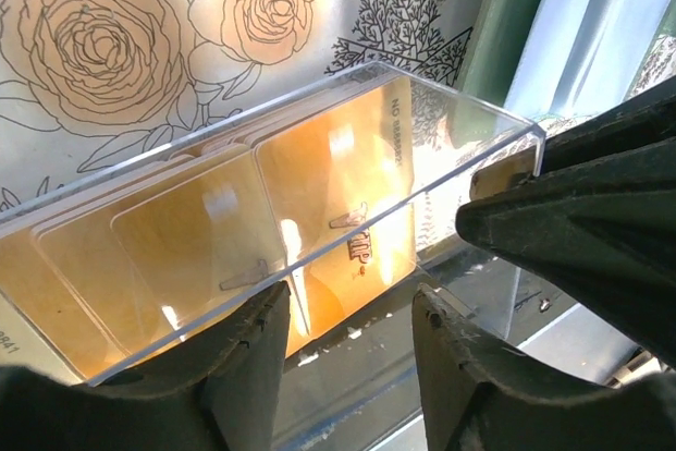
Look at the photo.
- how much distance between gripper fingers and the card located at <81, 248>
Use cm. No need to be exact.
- 8 cm away.
